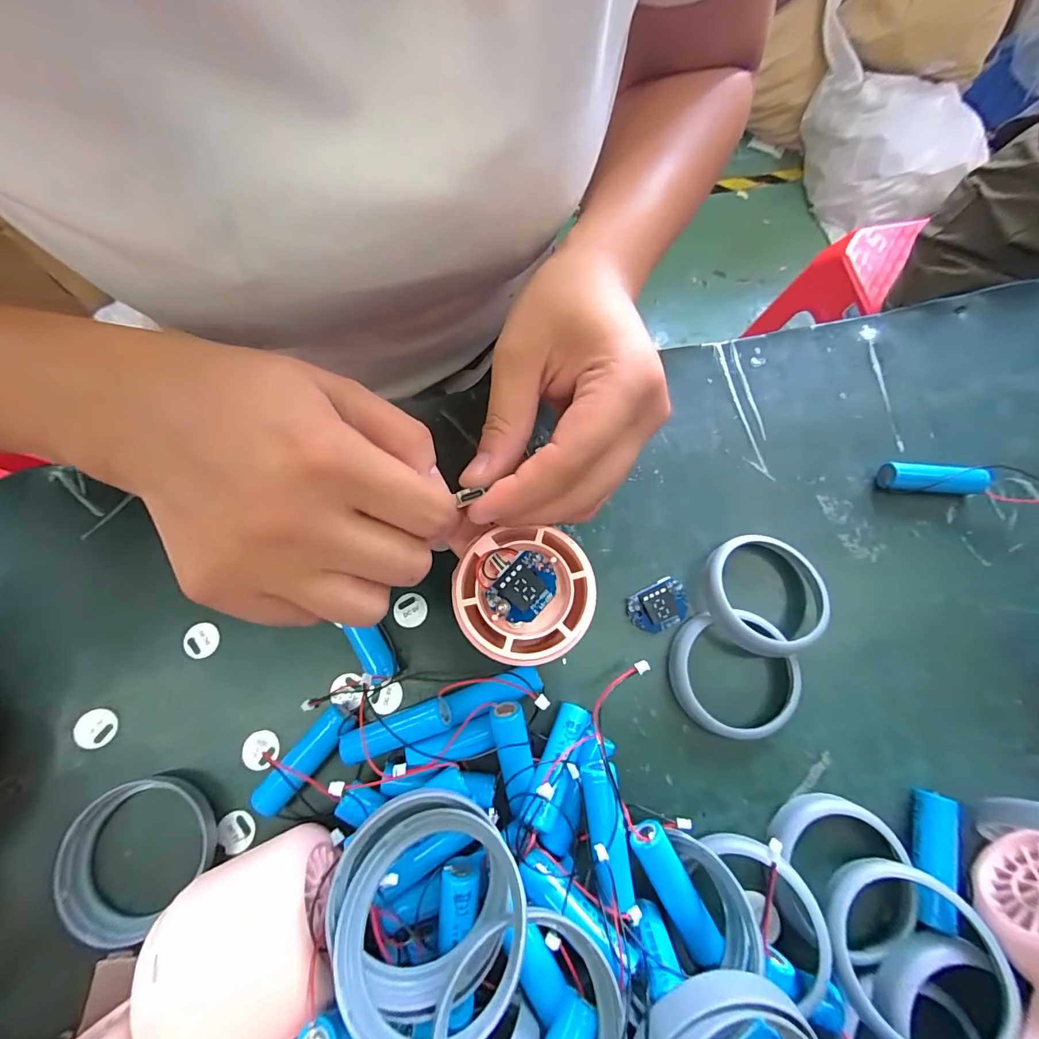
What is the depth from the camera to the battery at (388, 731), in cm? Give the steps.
Edges: (339, 754), (450, 710)
Physical size across the view ≈ 5.4 cm
Size in pixels = sqrt((450 - 339)^2 + (754 - 710)^2) = 119 px
Focal length ≈ 450 px
Distance = focal length * physical size / size in pixels = 450 * 5.4 / 119 = 20.4 cm
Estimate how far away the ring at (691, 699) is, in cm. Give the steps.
Edges: (669, 648), (796, 711)
Physical size across the view ≈ 6.7 cm
Size in pixels = sqrt((796 - 669)^2 + (711 - 648)^2) = 142 px
Distance = focal length * physical size / size in pixels = 450 * 6.7 / 142 = 21.2 cm
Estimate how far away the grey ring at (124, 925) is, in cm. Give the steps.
Edges: (196, 787), (65, 931)
Physical size across the view ≈ 8.3 cm
Size in pixels = sqrt((196 - 65)^2 + (931 - 787)^2) = 195 px
Distance = focal length * physical size / size in pixels = 450 * 8.3 / 195 = 19.2 cm
